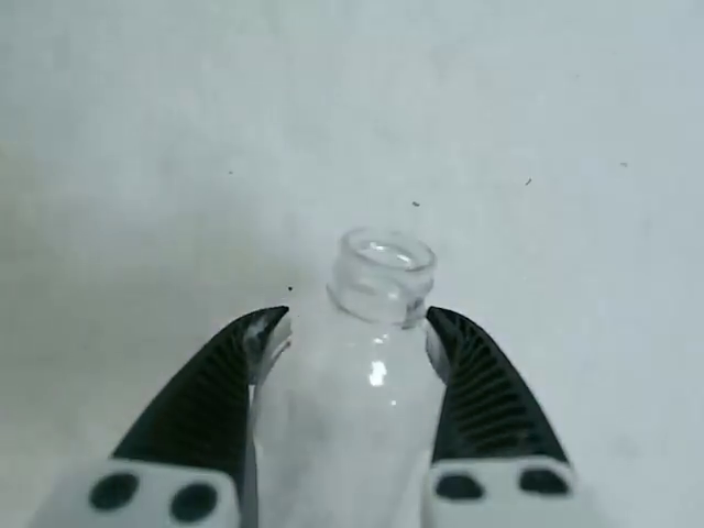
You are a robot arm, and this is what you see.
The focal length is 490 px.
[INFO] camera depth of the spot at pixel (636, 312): 0.187 metres
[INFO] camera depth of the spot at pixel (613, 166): 0.187 metres
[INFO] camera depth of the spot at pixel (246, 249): 0.163 metres
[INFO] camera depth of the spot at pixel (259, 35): 0.166 metres
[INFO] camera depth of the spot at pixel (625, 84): 0.189 metres
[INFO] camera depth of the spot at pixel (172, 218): 0.159 metres
